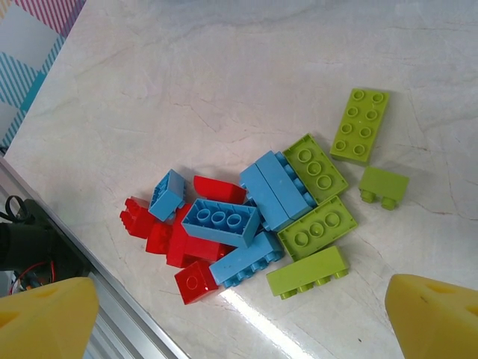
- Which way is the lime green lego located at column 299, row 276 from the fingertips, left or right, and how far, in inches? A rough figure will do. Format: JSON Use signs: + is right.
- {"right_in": 2}
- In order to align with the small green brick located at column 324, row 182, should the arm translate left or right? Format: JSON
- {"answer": "right"}
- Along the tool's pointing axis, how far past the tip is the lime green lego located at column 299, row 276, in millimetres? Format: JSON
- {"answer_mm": 110}
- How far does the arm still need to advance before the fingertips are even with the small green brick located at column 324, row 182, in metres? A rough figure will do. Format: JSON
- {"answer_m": 0.17}
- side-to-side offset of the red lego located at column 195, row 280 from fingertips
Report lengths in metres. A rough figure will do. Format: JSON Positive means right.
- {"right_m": -0.04}
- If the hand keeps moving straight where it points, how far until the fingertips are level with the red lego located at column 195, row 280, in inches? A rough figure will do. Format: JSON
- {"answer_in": 6}
